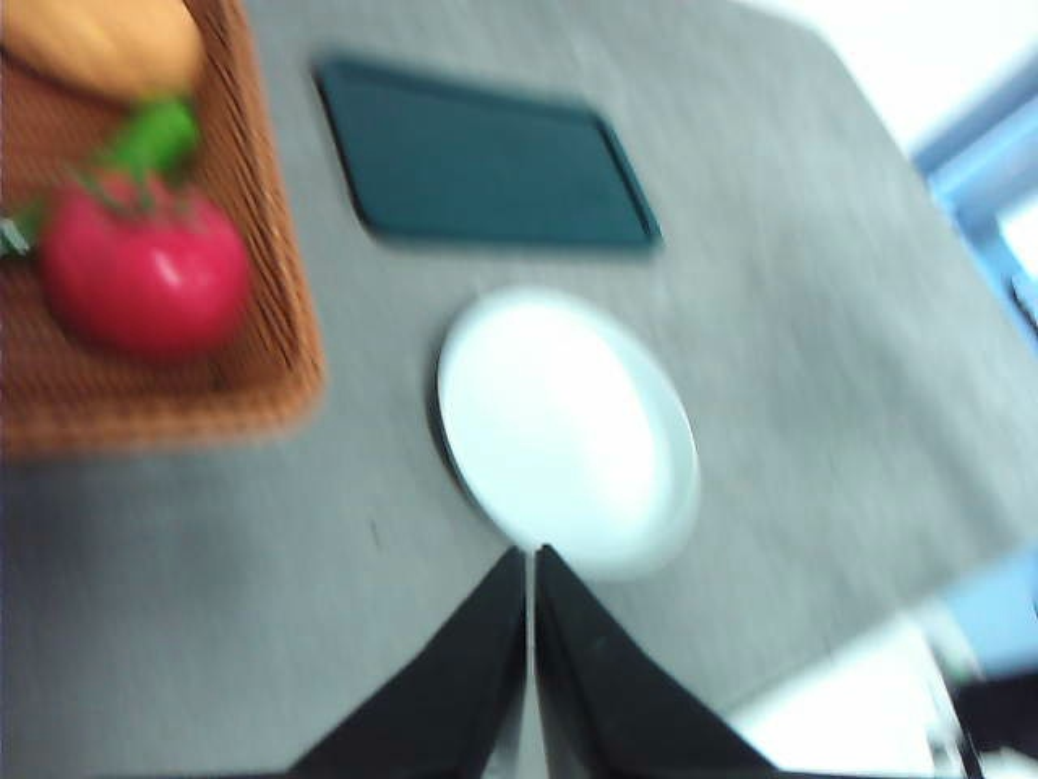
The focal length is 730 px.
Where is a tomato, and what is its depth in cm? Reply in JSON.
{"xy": [141, 260], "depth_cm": 28.6}
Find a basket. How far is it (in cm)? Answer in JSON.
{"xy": [73, 396], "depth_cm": 32.2}
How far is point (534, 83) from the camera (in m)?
0.638
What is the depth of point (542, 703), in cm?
11.3
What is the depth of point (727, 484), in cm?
52.4
